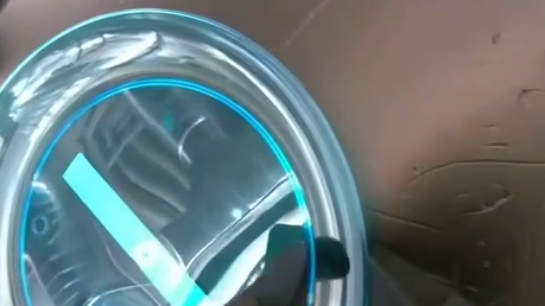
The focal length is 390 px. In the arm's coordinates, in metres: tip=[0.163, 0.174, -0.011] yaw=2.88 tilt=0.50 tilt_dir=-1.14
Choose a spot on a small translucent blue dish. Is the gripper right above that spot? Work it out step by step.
Small translucent blue dish: pixel (151, 210)
Spot straight below the gripper: (332, 256)
Gap right in the image: about -0.063 m
Gap up in the image: about 0.013 m
Image right, in the arm's axes = (cos(yaw), sin(yaw)) = (cos(2.88), sin(2.88)) = (-0.966, 0.259)
Image up, in the arm's axes = (-sin(yaw), cos(yaw)) = (-0.259, -0.966)
Move = gap right * image right + gap up * image up = -0.063 * (-0.966, 0.259) + 0.013 * (-0.259, -0.966) = (0.057, -0.029) m
Target = tip + move = (0.163, 0.174) + (0.057, -0.029) = (0.220, 0.145) m
Distance to move = sqrt(0.057^2 + (-0.029)^2) = 0.064 m
Lined up (within 0.02 m)? 0.064 >= 0.02, so no
